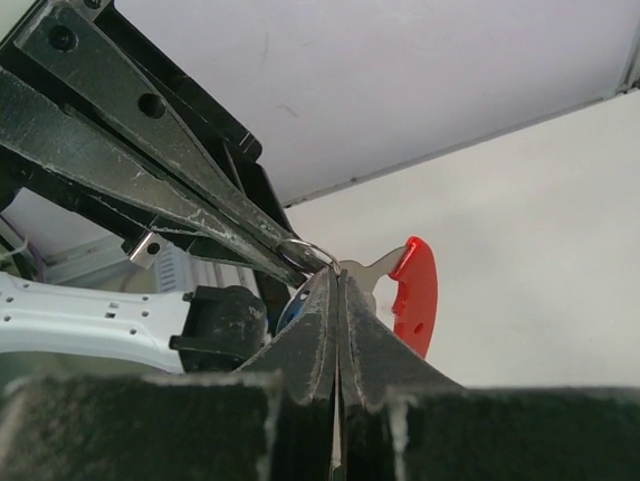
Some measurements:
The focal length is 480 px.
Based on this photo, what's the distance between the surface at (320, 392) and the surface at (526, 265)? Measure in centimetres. About 57.8 cm, straight-line.
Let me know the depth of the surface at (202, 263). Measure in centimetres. Estimated at 67.4 cm.
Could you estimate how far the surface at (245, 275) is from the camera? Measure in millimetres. About 644 mm from the camera.
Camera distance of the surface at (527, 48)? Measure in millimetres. Estimated at 719 mm.
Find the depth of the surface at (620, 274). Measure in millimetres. Maybe 553 mm.
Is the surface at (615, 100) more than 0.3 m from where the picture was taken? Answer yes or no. Yes.
